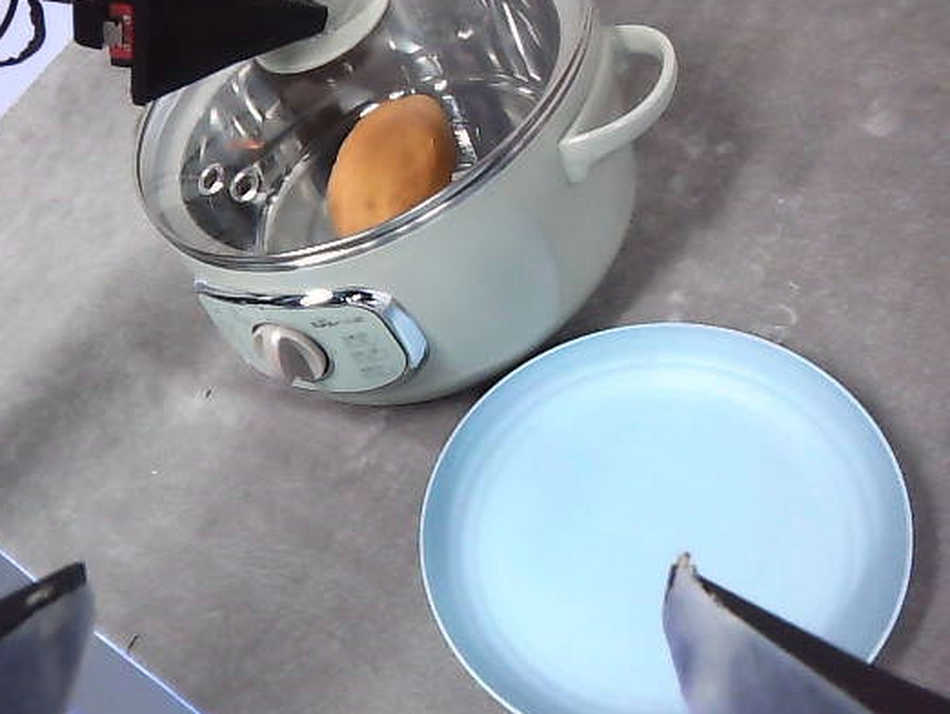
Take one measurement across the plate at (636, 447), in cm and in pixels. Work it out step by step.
True span ≈ 20.0 cm
Opposite edges: (456, 652), (865, 414)
Span in pixels = sqrt((865 - 456)^2 + (652 - 414)^2) = 473 px
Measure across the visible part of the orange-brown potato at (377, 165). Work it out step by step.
True span ≈ 7.2 cm
Opposite edges: (328, 190), (451, 129)
Span in pixels = sqrt((451 - 328)^2 + (190 - 129)^2) = 137 px
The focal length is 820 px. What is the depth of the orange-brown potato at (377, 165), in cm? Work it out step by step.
Depth = focal length * true span / span in pixels = 820 * 7.2 / 137 = 43.1 cm
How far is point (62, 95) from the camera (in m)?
0.796
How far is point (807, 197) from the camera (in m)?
0.429
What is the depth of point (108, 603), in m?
0.475
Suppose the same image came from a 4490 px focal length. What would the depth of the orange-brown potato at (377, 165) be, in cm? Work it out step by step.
Depth = focal length * true span / span in pixels = 4490 * 7.2 / 137 = 236.0 cm
